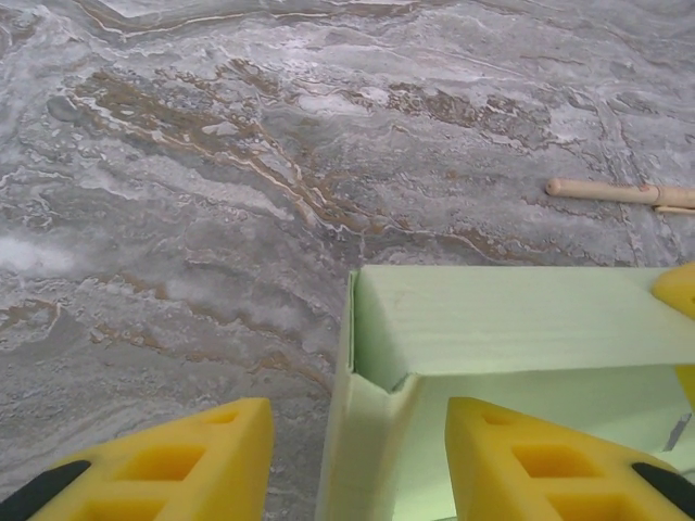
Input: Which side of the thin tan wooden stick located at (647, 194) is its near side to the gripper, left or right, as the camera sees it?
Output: Left
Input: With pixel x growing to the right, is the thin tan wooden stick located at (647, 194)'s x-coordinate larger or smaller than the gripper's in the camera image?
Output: Larger
